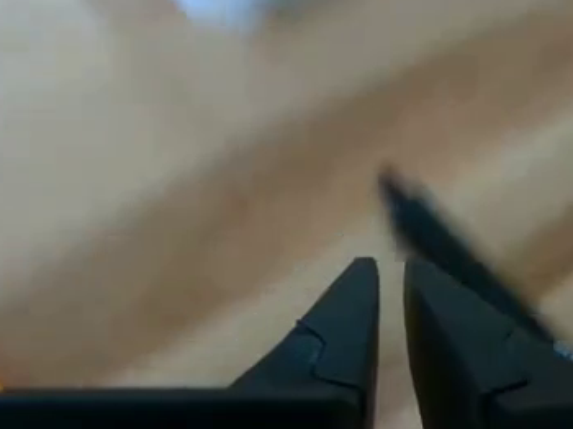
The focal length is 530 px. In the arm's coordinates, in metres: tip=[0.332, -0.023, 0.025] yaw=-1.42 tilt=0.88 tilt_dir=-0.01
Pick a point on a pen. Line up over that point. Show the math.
Pen: pixel (451, 256)
Going straight down, the gripper lands at: (364, 329)
Error right in the image: about 0.022 m
Error up in the image: about 0.019 m
Image right, in the arm's axes = (cos(yaw), sin(yaw)) = (cos(-1.42), sin(-1.42)) = (0.150, -0.989)
Image up, in the arm's axes = (-sin(yaw), cos(yaw)) = (0.989, 0.150)
Move = error right * image right + error up * image up = 0.022 * (0.150, -0.989) + 0.019 * (0.989, 0.150) = (0.022, -0.019) m
Target = tip + move = (0.332, -0.023) + (0.022, -0.019) = (0.354, -0.042) m
Length of the move = sqrt(0.022^2 + (-0.019)^2) = 0.029 m
Lined up before the move (within 0.02 m)? 0.029 >= 0.02, so no
